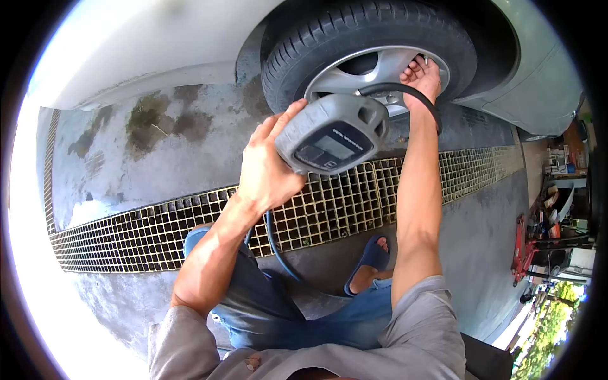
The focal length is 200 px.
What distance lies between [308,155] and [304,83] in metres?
0.23

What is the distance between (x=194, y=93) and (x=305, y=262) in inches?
32.06

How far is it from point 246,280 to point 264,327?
114 mm

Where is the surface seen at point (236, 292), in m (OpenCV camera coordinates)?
(-0.131, 0.187, 0.322)

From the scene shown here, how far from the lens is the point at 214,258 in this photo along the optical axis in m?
0.25

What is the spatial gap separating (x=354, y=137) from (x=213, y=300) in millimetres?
314

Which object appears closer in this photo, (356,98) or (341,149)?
(356,98)

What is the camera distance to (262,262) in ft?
2.23

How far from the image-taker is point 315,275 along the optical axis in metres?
0.71

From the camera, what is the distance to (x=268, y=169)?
0.747 ft

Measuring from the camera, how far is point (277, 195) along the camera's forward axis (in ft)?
0.80

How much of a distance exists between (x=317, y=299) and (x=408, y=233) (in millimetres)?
559

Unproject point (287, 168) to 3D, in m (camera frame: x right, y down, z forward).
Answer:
(-0.022, -0.033, 0.239)

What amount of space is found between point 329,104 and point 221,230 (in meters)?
0.20

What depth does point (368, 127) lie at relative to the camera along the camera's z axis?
0.17 meters

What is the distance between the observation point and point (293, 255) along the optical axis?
0.70m

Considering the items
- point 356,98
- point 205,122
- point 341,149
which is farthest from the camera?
point 205,122

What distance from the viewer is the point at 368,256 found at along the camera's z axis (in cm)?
73.3

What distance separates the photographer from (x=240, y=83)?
2.121 feet

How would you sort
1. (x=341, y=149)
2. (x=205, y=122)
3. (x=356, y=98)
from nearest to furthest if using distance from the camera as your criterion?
(x=356, y=98) < (x=341, y=149) < (x=205, y=122)

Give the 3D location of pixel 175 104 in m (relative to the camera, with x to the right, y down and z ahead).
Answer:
(-0.526, -0.369, 0.595)
